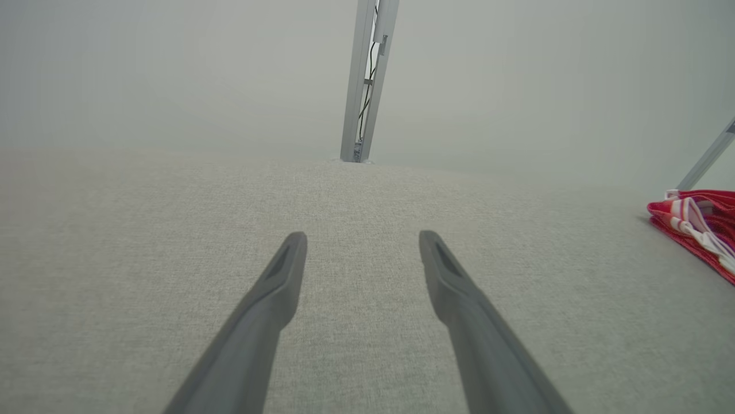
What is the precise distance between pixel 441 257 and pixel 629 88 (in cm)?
82.2

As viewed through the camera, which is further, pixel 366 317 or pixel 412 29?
pixel 412 29

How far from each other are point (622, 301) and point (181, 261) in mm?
321

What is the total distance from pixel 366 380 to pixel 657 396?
0.17m

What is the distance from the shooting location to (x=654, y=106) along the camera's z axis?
0.64m

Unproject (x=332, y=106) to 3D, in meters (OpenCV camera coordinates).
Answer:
(-0.062, -0.188, 0.561)

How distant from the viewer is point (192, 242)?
7.75 inches

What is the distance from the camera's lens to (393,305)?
175 millimetres

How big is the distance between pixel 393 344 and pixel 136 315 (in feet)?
0.45

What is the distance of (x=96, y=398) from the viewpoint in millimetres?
114

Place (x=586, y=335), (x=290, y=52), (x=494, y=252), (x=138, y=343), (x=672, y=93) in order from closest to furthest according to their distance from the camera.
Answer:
(x=138, y=343)
(x=586, y=335)
(x=494, y=252)
(x=290, y=52)
(x=672, y=93)

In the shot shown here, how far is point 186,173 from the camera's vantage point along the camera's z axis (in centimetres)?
27.8

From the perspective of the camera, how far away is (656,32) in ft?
1.78

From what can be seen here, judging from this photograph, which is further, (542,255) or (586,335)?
(542,255)

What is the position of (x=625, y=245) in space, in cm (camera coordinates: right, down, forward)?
(27.2, 4.6, 28.4)

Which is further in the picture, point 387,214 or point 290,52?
point 290,52

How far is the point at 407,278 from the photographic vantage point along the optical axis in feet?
0.64

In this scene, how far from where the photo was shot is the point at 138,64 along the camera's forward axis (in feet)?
1.54

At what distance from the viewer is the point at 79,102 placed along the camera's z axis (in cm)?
48.8

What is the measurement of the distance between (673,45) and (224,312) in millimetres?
931

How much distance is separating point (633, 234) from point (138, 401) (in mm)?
449

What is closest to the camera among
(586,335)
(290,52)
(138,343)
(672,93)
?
(138,343)

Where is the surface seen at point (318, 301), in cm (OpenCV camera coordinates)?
(-2.7, 6.0, 17.0)
